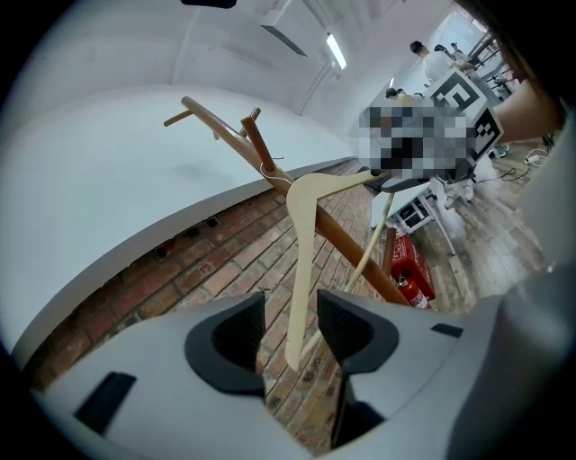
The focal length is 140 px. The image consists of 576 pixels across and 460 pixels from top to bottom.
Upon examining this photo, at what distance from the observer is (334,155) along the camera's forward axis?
1.399m

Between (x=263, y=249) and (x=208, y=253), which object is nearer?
(x=208, y=253)

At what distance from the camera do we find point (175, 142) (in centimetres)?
36.5

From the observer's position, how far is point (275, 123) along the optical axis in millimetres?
1091

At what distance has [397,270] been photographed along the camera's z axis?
0.789 m

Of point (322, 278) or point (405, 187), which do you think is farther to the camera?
point (322, 278)

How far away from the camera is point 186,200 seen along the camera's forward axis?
289 millimetres

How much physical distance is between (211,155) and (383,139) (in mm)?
514

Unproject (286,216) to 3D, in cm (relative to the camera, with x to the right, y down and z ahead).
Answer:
(-1.1, -6.2, 65.3)

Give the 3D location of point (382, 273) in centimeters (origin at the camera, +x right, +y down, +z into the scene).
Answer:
(16.0, 7.7, 20.1)

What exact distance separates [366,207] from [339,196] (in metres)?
0.460

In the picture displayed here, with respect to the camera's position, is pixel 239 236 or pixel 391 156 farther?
pixel 239 236

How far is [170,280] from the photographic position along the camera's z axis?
0.290 m

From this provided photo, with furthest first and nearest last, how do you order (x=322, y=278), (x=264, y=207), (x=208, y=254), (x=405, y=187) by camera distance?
(x=264, y=207) > (x=322, y=278) > (x=208, y=254) > (x=405, y=187)

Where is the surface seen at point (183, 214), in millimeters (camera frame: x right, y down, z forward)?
(-262, -36, 286)

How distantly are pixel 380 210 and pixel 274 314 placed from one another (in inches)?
52.43

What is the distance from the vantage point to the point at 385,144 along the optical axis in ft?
0.572

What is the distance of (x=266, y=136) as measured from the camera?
78.0 cm

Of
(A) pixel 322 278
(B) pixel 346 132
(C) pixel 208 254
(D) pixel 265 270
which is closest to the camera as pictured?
(C) pixel 208 254

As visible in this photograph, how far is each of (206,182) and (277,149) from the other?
20.66 inches

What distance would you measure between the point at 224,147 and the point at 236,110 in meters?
0.746

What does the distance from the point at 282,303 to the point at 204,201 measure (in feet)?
1.270

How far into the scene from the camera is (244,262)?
43.1 cm
